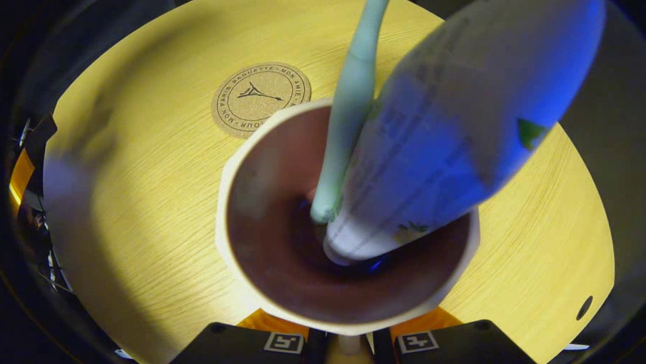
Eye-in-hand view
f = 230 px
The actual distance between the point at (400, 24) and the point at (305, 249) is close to 31.9 centimetres.
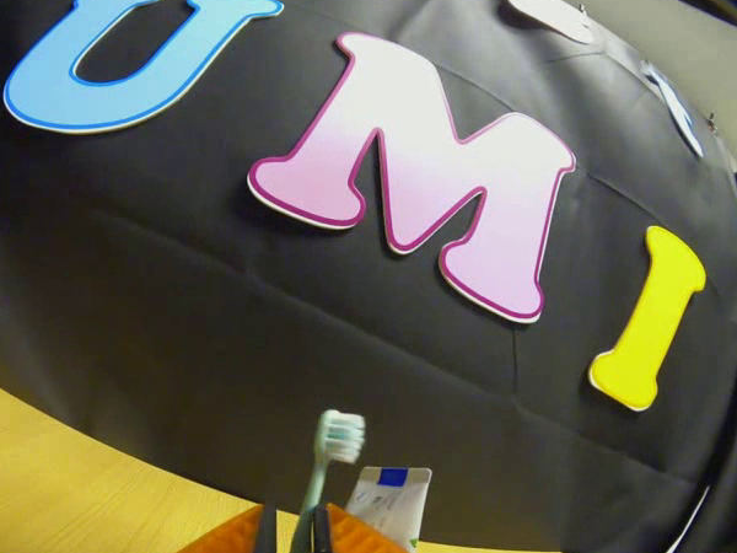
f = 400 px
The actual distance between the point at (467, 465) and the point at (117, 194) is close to 51.1 centimetres.
